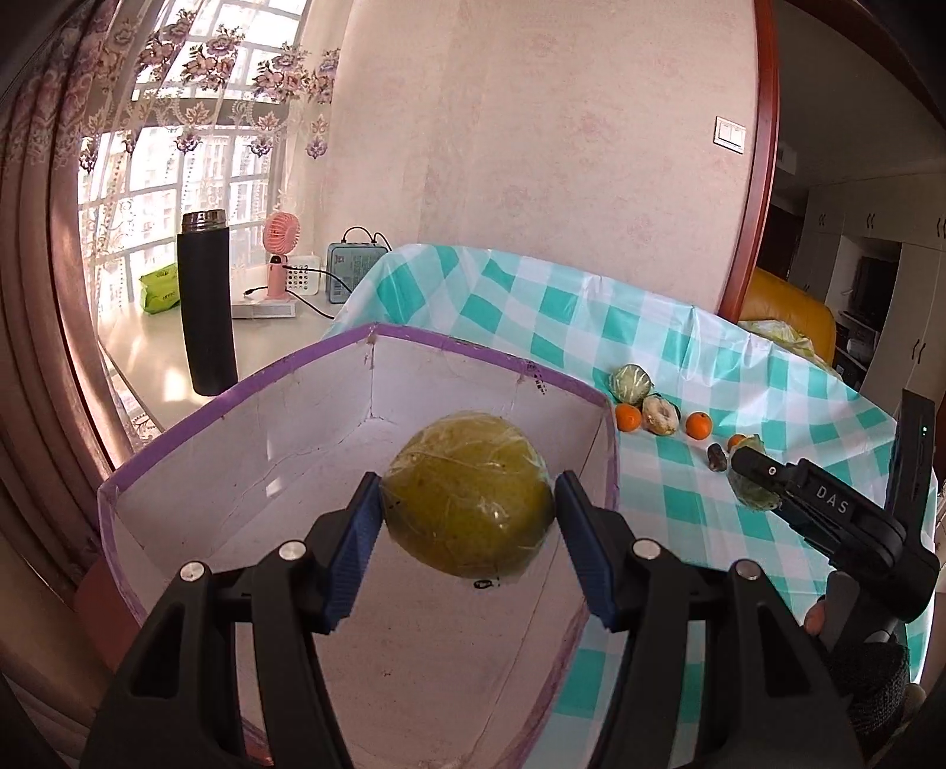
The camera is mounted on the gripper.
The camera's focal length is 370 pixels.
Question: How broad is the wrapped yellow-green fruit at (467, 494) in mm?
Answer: 55mm

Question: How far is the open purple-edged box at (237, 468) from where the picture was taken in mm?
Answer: 238mm

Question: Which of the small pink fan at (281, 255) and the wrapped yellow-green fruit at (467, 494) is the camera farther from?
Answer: the small pink fan

